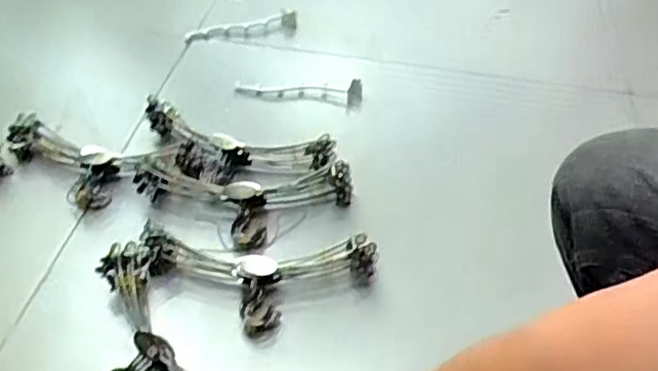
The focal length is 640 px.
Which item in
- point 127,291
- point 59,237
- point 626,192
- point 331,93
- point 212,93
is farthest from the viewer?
point 212,93

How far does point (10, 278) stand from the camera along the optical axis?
2.639ft

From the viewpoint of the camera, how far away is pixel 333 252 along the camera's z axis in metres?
0.771

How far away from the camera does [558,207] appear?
499 mm

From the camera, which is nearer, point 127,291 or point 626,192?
point 626,192

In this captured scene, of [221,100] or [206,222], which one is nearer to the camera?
[206,222]

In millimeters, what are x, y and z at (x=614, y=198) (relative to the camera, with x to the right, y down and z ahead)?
(209, 9, 473)

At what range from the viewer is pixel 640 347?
0.285m

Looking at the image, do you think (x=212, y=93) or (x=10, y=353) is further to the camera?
(x=212, y=93)

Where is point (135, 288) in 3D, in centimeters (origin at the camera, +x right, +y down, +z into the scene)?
(-22.3, 11.9, 74.3)

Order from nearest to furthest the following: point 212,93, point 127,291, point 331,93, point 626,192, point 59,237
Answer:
point 626,192, point 127,291, point 59,237, point 331,93, point 212,93

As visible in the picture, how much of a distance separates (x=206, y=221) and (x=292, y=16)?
20.00 inches

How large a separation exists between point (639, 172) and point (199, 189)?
0.563 metres

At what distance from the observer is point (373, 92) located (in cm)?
114.3

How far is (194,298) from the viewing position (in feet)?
2.666

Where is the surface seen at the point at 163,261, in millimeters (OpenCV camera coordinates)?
(-207, 95, 805)

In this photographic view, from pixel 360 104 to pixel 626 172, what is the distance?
0.645 metres

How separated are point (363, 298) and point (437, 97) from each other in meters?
0.457

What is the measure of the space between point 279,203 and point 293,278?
0.444 feet

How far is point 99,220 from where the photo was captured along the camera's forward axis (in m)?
0.882

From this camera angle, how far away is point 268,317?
2.496 feet

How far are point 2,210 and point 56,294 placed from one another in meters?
0.161

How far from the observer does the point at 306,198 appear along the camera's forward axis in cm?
88.3
